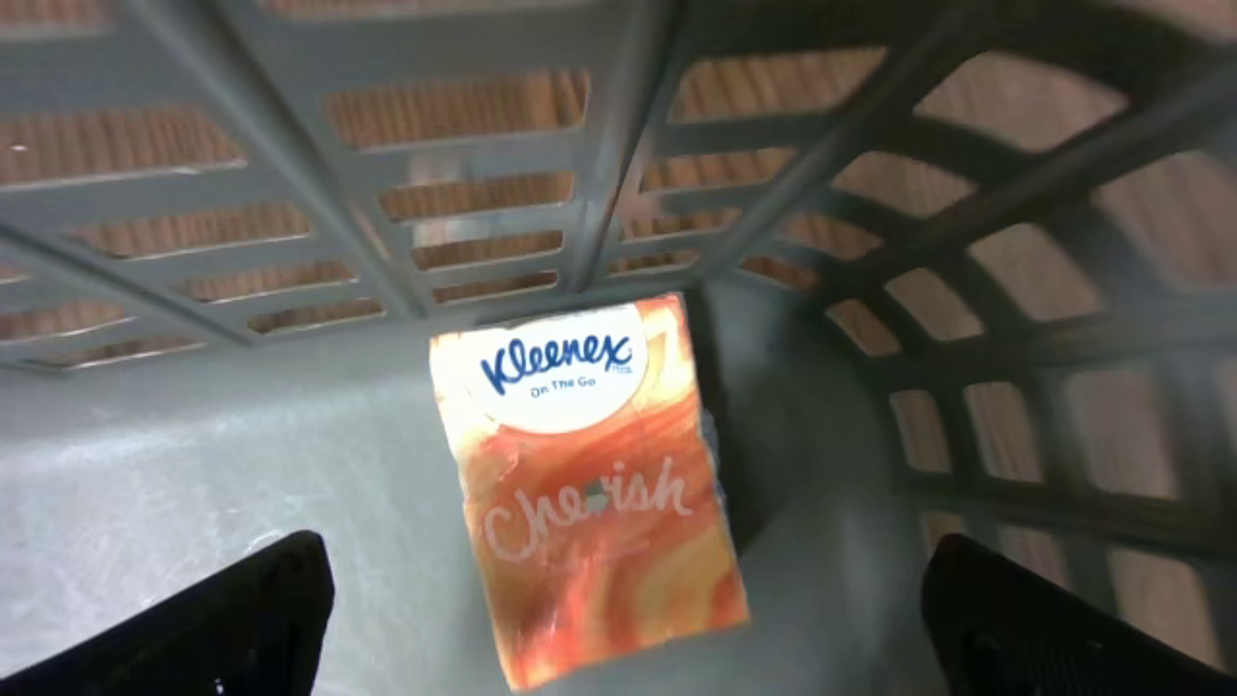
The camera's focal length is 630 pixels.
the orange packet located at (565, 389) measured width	0.052 m
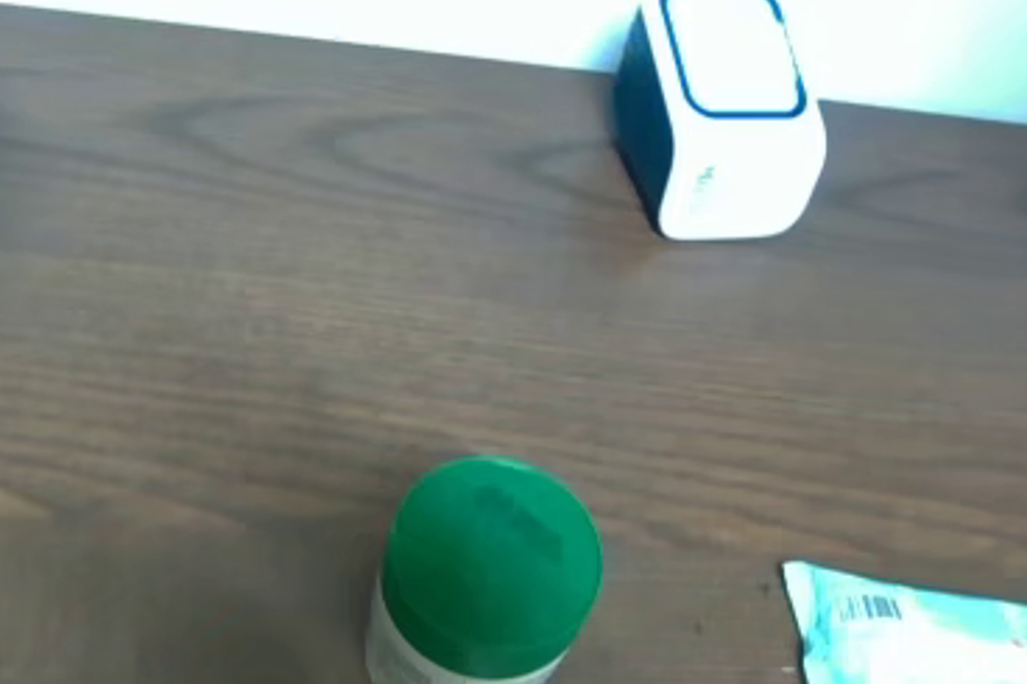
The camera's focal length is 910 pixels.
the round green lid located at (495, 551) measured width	0.063 m
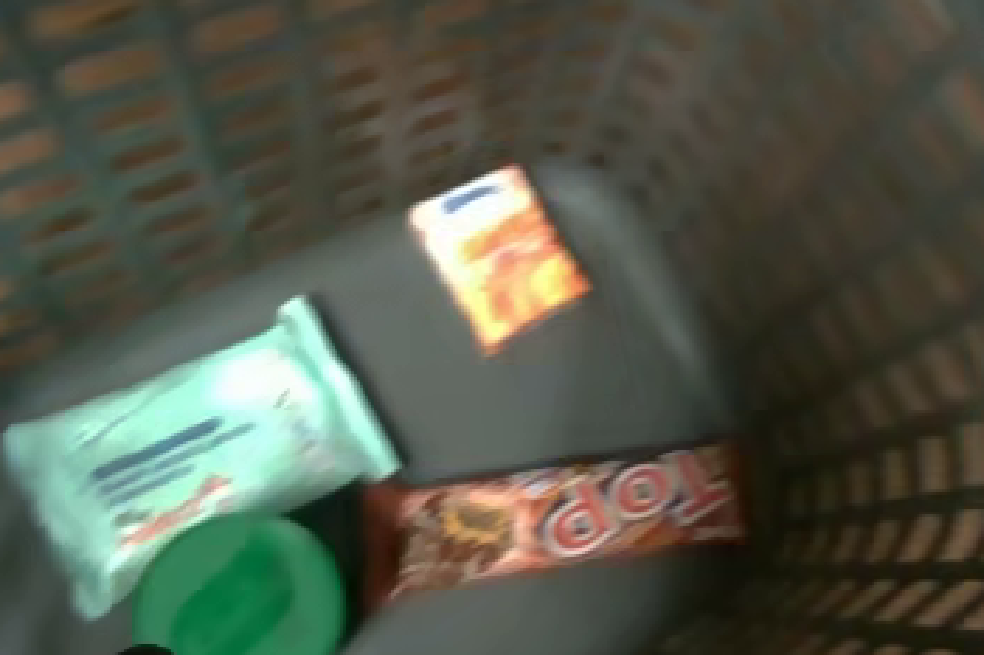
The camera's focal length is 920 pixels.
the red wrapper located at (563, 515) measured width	0.043 m
